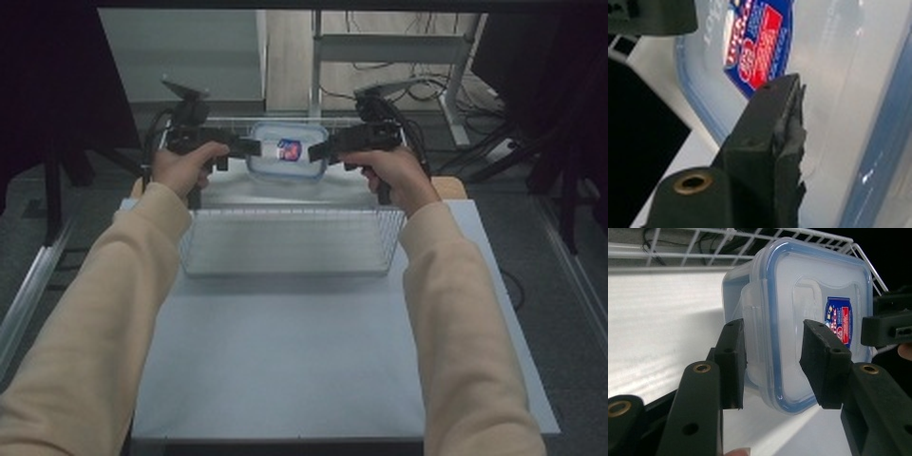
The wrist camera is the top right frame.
the container near (850, 16) depth estimate ... 0.104m
measured depth of point (810, 26) ... 0.125m
point (671, 16) distance to camera ... 0.161m
nearer the camera, point (895, 28) or point (824, 32) ... point (895, 28)
camera-to-point (701, 195) distance ... 0.066m
point (862, 64) camera distance ... 0.101m
point (862, 117) depth from viewpoint ... 0.102m
